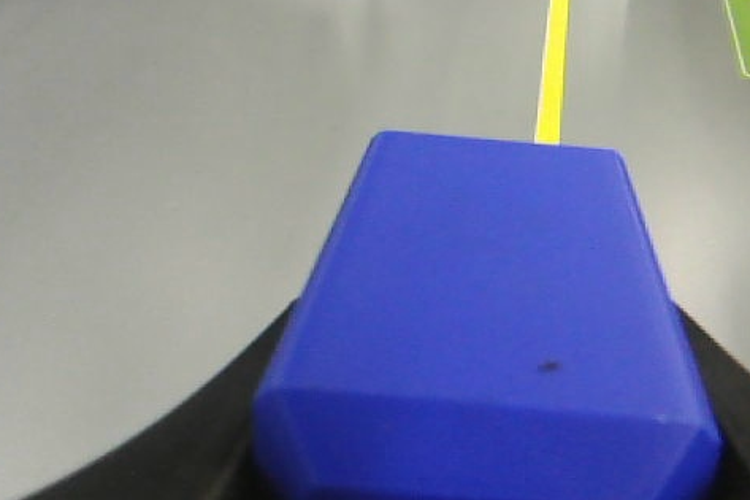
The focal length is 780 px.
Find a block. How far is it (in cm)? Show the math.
Pixel: (481, 396)
Opposite edges: (278, 349), (687, 349)
Size in pixels = 687 − 278 = 409 px
True size ≈ 4.5 cm
Depth = focal length × true size ÷ size in pixels = 780 × 4.5 ÷ 409 = 8.6 cm
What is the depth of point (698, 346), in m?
0.099
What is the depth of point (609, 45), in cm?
212.8
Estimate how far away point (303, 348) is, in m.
0.085
